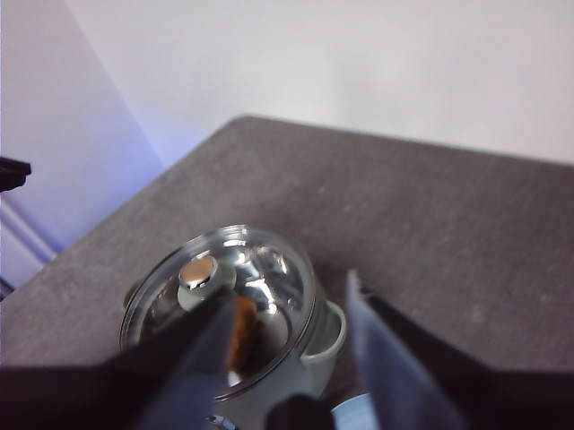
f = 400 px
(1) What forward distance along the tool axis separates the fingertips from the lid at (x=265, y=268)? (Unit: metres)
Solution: about 0.378 metres
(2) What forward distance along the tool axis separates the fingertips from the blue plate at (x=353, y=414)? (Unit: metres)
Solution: about 0.231 metres
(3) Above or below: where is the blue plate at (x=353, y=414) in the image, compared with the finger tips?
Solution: below
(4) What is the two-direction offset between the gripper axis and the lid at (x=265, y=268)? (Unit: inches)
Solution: left by 1.5 inches and down by 7.9 inches
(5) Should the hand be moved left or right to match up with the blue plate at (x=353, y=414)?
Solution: right
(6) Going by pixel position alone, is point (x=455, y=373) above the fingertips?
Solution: no
